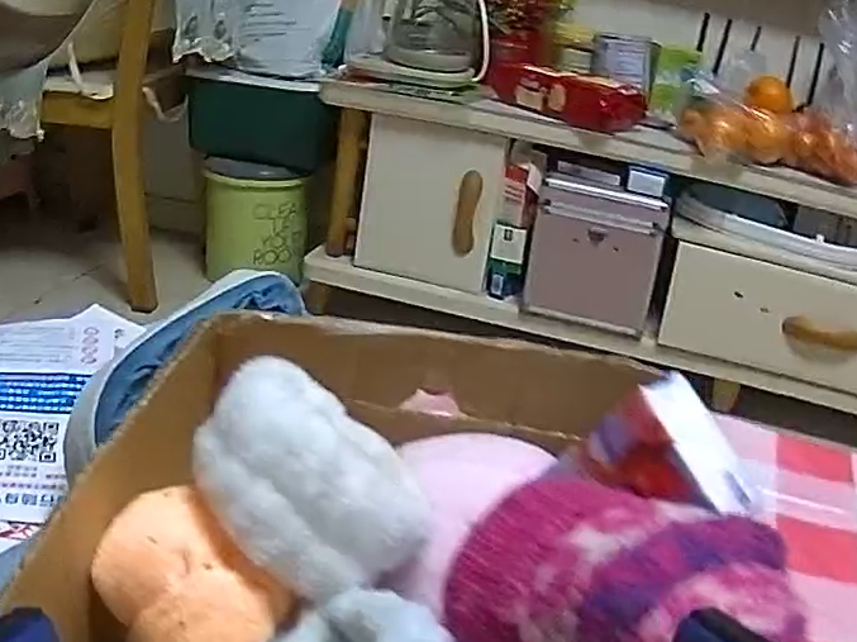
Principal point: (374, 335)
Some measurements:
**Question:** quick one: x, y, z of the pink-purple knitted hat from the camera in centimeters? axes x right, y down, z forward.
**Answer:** (4.7, 4.4, 20.9)

